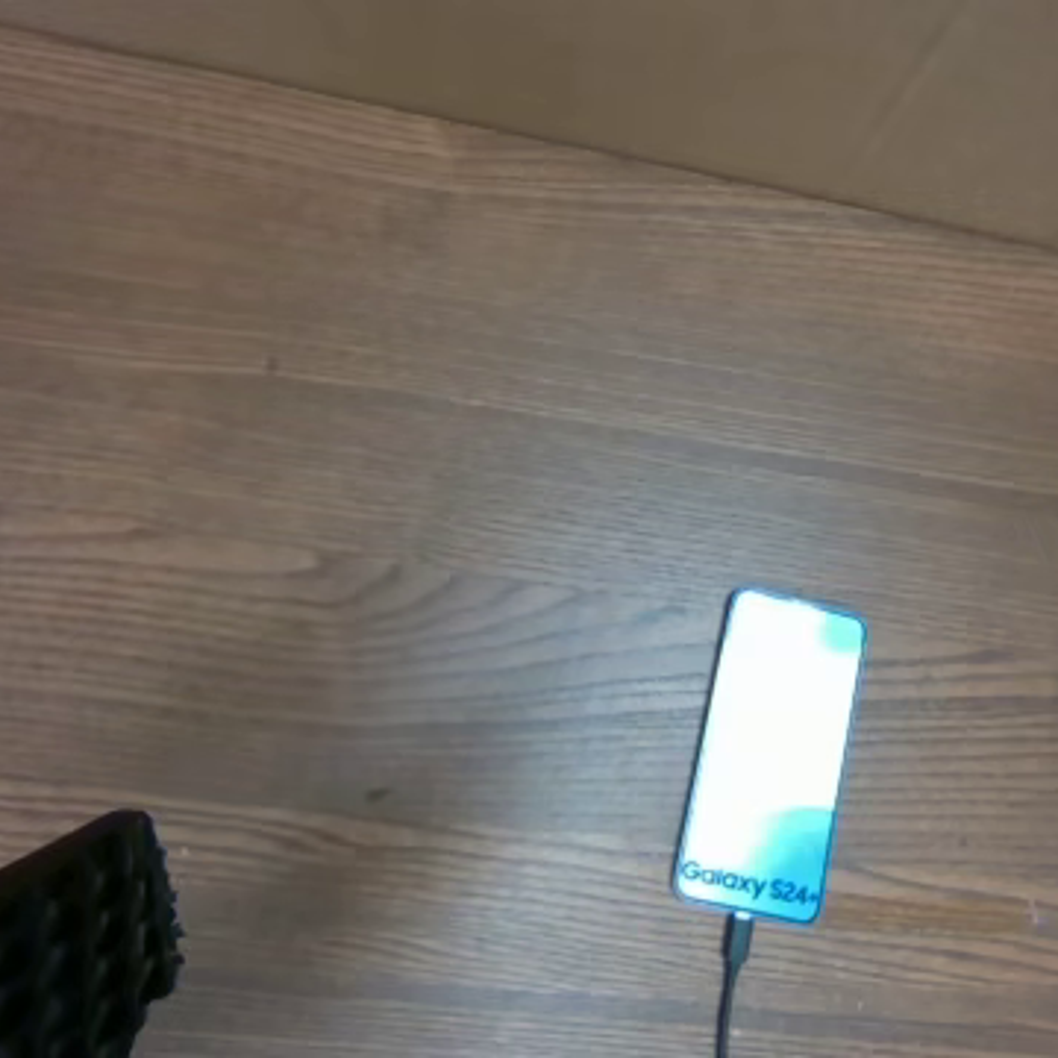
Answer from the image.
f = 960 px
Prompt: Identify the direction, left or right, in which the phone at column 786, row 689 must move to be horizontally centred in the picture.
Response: left

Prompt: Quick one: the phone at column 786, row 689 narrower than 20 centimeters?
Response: yep

